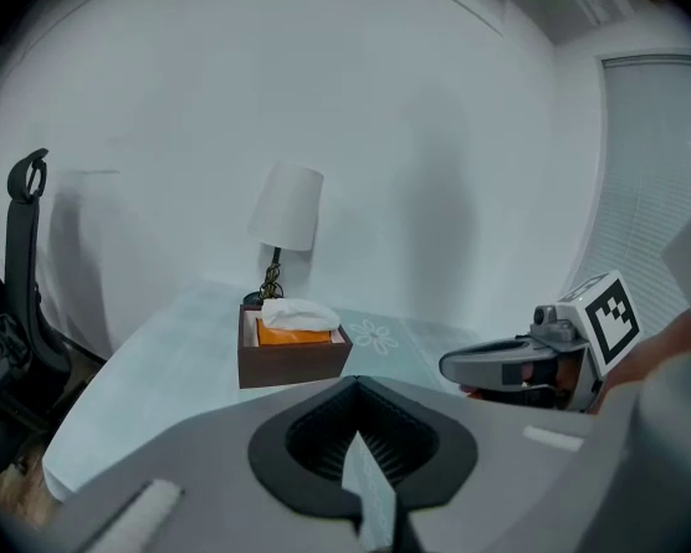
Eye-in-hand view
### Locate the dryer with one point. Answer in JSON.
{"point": null}

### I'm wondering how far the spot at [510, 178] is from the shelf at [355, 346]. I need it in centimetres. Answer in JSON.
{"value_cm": null}

